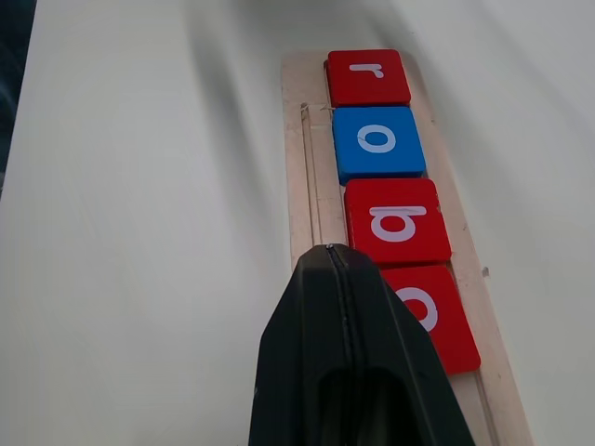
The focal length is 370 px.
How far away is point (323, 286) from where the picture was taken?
0.072 metres

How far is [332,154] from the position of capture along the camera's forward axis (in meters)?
0.138

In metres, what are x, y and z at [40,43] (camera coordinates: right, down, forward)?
(-0.122, -0.087, 0.176)

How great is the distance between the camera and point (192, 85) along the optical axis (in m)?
0.163

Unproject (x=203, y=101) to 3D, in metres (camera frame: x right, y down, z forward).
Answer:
(-0.039, -0.052, 0.159)

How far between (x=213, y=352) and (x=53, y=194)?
0.088 m

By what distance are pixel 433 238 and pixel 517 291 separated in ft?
0.122

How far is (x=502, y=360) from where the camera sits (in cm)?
11.1

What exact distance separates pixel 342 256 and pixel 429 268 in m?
0.045

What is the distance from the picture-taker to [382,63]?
15.3cm

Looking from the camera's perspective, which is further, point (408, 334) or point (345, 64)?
point (345, 64)

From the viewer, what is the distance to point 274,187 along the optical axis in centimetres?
14.1

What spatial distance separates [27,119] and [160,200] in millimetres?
75

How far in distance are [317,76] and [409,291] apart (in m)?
0.097

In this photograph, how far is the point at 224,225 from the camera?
13.5cm

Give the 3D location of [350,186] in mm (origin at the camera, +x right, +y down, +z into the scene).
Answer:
(20, -13, 127)

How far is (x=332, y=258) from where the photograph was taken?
0.268ft

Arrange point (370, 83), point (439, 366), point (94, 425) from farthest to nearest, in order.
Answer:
point (370, 83)
point (94, 425)
point (439, 366)

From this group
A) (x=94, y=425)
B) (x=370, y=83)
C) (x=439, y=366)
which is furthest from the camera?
(x=370, y=83)

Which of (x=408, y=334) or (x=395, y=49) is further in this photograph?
(x=395, y=49)

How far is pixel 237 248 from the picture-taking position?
13.1 centimetres

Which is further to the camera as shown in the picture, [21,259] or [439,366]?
[21,259]

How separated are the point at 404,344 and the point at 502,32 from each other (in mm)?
188
